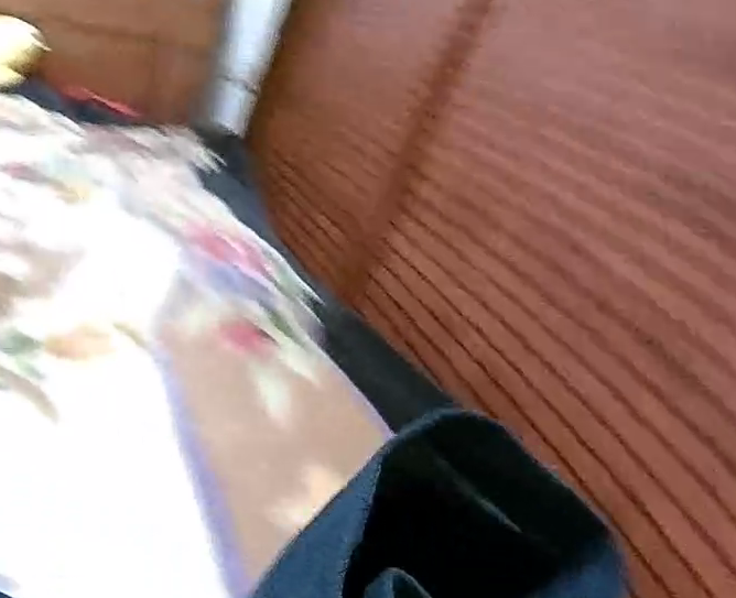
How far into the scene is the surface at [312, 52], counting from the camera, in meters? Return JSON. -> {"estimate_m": 1.197}
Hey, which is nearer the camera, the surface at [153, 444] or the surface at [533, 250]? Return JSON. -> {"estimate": "surface at [153, 444]"}
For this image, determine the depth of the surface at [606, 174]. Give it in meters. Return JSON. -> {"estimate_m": 0.529}
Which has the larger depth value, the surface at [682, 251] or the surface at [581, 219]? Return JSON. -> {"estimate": "surface at [581, 219]"}
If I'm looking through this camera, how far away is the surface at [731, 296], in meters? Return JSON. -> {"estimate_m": 0.406}
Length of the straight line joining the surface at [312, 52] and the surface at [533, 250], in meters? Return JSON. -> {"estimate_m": 0.769}
